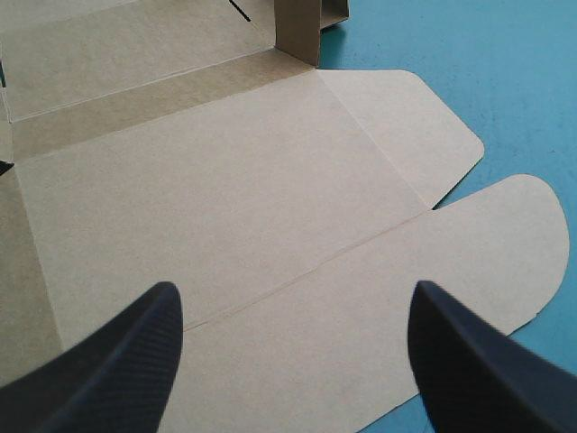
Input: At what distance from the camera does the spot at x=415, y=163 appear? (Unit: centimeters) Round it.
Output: Around 39 cm
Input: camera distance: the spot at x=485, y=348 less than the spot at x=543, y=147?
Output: Yes
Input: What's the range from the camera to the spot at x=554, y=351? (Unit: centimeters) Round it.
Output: Around 28 cm
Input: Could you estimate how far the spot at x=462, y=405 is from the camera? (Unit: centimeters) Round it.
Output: Around 9 cm
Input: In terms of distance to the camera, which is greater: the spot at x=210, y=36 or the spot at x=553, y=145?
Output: The spot at x=210, y=36
